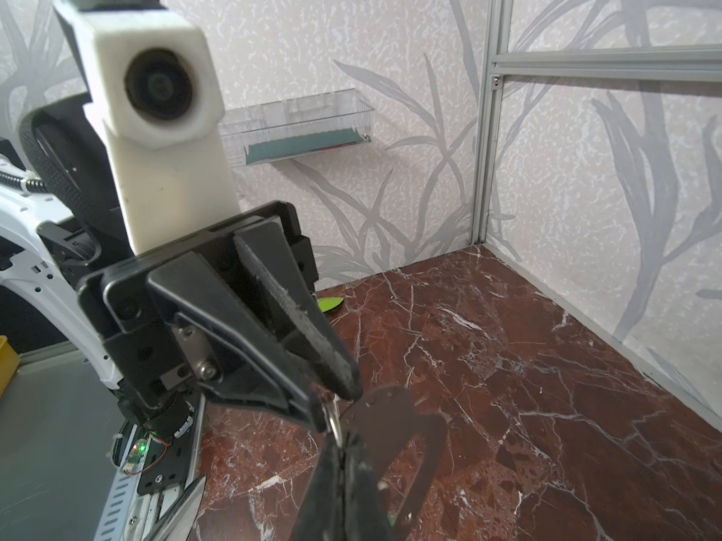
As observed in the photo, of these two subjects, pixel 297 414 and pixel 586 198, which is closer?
pixel 297 414

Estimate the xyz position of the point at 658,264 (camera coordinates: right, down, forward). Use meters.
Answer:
(0.447, -0.008, 0.495)

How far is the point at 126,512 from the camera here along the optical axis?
412mm

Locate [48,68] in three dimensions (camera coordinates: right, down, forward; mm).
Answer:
(-528, -321, 479)

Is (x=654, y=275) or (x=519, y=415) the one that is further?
(x=654, y=275)

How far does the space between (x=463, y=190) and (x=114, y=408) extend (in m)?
0.91

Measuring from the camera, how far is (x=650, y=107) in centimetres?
45.5

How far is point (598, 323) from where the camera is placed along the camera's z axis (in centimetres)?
60.6

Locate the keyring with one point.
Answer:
(333, 422)

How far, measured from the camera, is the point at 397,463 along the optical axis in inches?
17.17

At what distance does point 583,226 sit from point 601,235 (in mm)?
35

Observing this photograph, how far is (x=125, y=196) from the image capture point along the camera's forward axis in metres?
0.11

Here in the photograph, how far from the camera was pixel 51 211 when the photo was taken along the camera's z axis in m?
0.24

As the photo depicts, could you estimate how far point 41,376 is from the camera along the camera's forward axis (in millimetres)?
641

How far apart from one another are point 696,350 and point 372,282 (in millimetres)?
547

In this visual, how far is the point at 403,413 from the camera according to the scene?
492 mm

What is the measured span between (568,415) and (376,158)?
1.897 feet

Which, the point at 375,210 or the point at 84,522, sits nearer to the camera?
the point at 84,522
